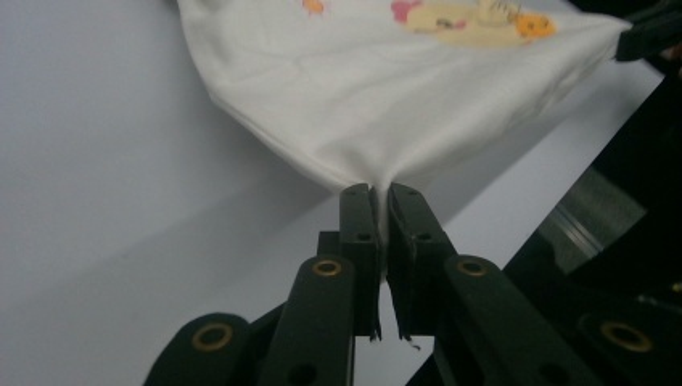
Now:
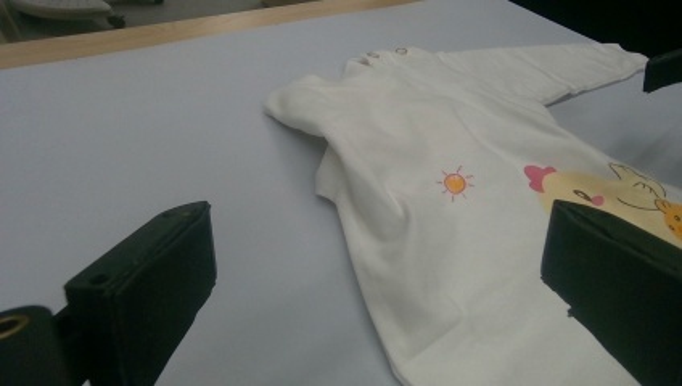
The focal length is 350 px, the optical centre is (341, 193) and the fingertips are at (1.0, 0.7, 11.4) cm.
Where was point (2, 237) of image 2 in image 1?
out of view
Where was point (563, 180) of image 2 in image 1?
[429, 11]
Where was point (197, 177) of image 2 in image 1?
out of view
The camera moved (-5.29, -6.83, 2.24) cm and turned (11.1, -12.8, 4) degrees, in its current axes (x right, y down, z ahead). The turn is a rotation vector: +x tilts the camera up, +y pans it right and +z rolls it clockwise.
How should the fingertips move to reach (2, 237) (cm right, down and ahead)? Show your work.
In image 1: out of view, so can't triangulate
Depth by eye: about 18.7 cm
Right of the camera: about -18.3 cm
Down from the camera: about 2.4 cm
From the fingertips = (right, down, depth) - fingertips = (-18.3, 2.4, 18.7) - (1.0, 0.7, 11.4) = (-19.3, 1.7, 7.3) cm
Between the fingers? no
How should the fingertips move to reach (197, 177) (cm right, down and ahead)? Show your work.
In image 1: out of view, so can't triangulate
Depth by eye: about 23.0 cm
Right of the camera = (x - centre x) * depth / focal length = (197 - 341) * 23.0 / 350 = -9.5 cm
Down from the camera = (y - centre y) * depth / focal length = (177 - 193) * 23.0 / 350 = -1.1 cm
From the fingertips = (right, down, depth) - fingertips = (-9.5, -1.1, 23.0) - (1.0, 0.7, 11.4) = (-10.5, -1.8, 11.6) cm
Between the fingers? no
